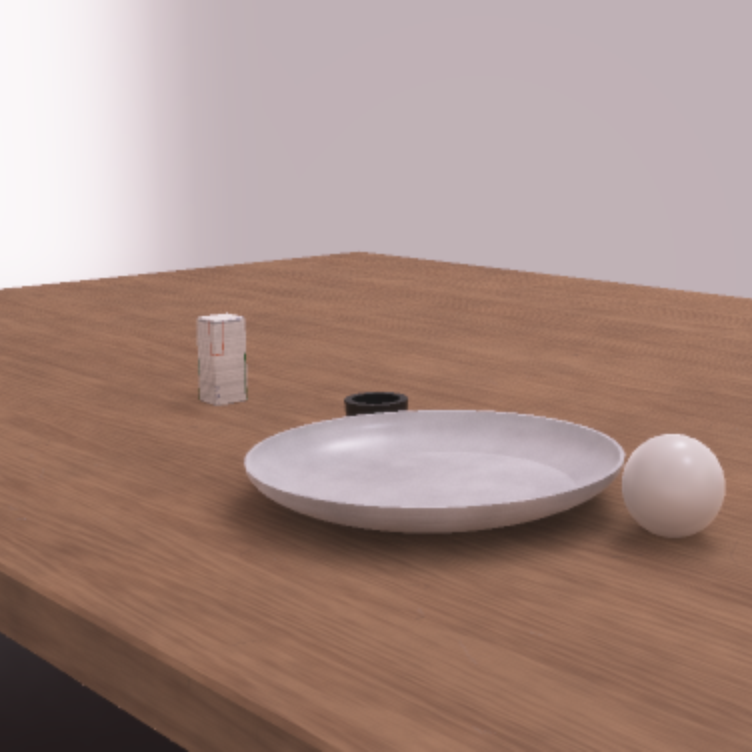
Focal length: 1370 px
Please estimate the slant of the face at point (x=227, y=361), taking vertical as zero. 0°
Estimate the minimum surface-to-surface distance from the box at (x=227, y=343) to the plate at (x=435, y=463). 15.3 centimeters
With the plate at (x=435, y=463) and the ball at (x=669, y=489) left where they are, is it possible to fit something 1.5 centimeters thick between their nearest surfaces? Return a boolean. false
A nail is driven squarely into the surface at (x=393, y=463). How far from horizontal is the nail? 89°
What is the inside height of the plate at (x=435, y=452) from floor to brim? 1.7 centimeters
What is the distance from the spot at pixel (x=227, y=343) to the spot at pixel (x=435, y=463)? 20.8 centimeters
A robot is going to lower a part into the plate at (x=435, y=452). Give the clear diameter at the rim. 16.9 centimeters
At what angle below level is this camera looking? 11°
